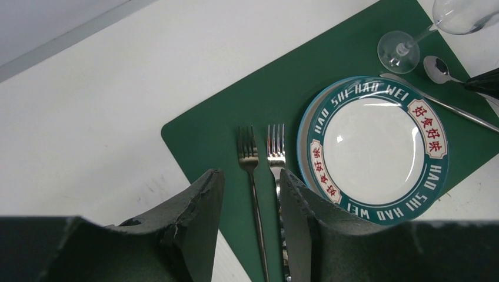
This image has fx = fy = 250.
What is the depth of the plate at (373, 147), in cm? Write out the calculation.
Physical span ~ 21.1 cm
Edge pixels: (305, 112), (444, 182)
Apparent span = sqrt((444 - 305)**2 + (182 - 112)**2) = 156 px
Depth = focal length * physical span / apparent span = 250 * 21.1 / 156 = 33.8 cm
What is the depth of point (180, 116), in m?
0.346
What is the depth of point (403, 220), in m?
0.329
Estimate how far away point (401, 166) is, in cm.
34.9
